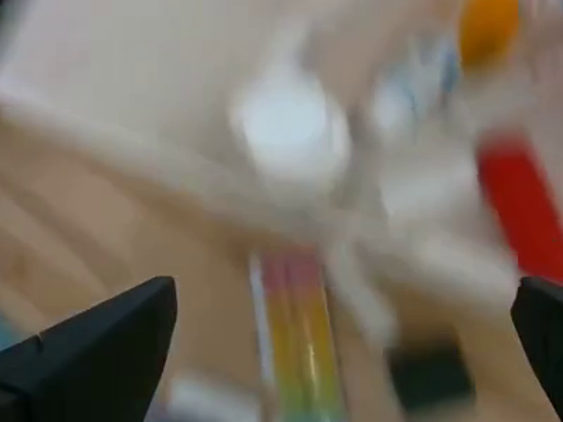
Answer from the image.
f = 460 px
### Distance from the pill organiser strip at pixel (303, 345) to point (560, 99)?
The vector from point (560, 99) to the pill organiser strip at pixel (303, 345) has a length of 26.0 cm.

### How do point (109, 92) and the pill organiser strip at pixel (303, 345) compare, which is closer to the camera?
Of point (109, 92) and the pill organiser strip at pixel (303, 345), the shallower in depth is point (109, 92).

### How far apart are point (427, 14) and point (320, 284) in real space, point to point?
From point (427, 14) to point (320, 284) it is 23.0 cm.

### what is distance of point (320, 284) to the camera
The camera sees point (320, 284) at a depth of 35.5 cm.

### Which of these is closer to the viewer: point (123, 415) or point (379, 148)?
In the comparison between point (123, 415) and point (379, 148), the closer to the camera is point (123, 415).

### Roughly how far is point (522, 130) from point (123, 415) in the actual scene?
The distance from point (522, 130) to point (123, 415) is 33.4 cm.

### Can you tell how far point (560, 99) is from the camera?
The distance between the camera and point (560, 99) comes out to 31.5 cm.

